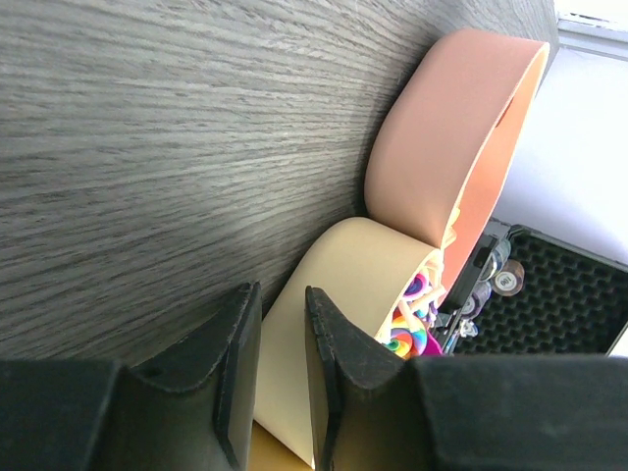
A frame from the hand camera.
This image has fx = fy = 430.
### distance from pixel x=340, y=90 to pixel x=321, y=168? I need it in mm. A rough figure will do.
28 mm.

### distance from pixel x=106, y=172 to pixel x=45, y=62? I need it in mm. A rough figure will do.
22 mm.

### distance from pixel x=403, y=165 to pixel x=357, y=319? I need it in mm. A rough figure will do.
65 mm.

### Checking: how far is pixel x=45, y=62 from my camera right now? I need it in mm. A rough figure will do.
61 mm.

### depth from camera for pixel x=340, y=90
I need it in mm. A rough figure will do.
141 mm.

### Estimate the camera's range to pixel x=543, y=152. I need it in mm. A rough figure will do.
682 mm.

